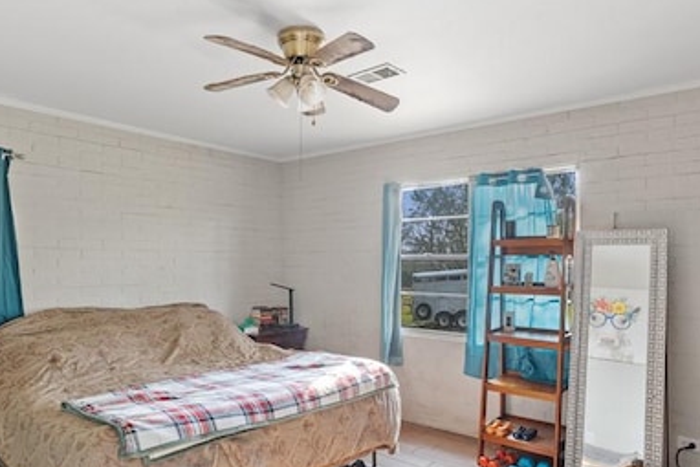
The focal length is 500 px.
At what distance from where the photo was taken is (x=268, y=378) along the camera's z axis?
2.90m

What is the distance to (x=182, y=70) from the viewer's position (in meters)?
2.97

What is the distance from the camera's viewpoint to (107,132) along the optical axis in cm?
407

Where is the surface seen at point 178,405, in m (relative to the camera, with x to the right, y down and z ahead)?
(-0.80, 0.81, 2.29)

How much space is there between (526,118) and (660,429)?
2295 mm

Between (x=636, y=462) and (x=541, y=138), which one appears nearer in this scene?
(x=636, y=462)

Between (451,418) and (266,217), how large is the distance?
9.00 feet

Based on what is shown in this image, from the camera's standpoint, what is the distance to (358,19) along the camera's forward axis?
7.58 feet

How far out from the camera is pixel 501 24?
237cm

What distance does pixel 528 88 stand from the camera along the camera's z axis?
10.6 ft

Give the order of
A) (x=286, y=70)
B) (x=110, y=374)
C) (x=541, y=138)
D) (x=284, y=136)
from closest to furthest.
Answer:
(x=286, y=70), (x=110, y=374), (x=541, y=138), (x=284, y=136)

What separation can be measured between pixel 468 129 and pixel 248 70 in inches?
77.5

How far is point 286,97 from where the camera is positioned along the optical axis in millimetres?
2442

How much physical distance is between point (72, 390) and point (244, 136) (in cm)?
257

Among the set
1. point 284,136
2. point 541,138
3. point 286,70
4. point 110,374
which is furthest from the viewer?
point 284,136

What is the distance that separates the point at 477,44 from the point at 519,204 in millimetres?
1503

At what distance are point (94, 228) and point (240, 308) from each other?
62.3 inches

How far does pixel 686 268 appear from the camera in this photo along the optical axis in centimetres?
306

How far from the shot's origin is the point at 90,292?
3.87 meters

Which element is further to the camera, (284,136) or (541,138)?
(284,136)

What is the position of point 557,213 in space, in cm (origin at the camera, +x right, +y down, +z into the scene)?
(144, -13, 344)

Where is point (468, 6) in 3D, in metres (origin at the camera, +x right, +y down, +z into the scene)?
(0.51, -0.97, 2.21)

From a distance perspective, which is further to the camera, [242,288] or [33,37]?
[242,288]
